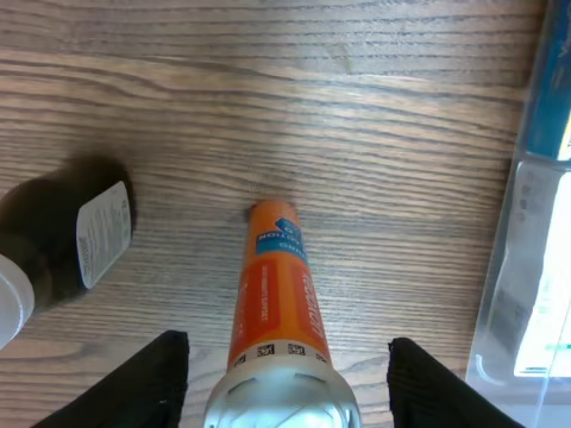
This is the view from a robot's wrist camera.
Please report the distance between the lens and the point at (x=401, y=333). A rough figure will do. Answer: 9 inches from the camera.
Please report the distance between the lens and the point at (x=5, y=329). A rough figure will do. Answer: 4 inches from the camera.
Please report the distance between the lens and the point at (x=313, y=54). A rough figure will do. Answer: 7 inches from the camera.
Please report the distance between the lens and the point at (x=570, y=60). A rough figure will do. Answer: 6 inches from the camera.
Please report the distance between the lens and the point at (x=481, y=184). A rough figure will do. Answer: 8 inches from the camera.
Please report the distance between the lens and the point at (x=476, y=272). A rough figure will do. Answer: 9 inches from the camera.
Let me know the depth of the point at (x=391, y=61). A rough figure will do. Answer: That's 7 inches.
